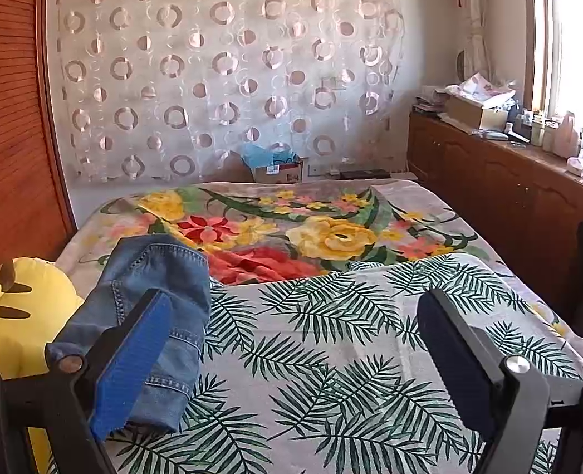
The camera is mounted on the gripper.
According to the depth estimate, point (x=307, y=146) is 2.12 m from the camera.
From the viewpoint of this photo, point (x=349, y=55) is 1.89 m away.
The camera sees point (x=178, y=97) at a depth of 1.83 m.
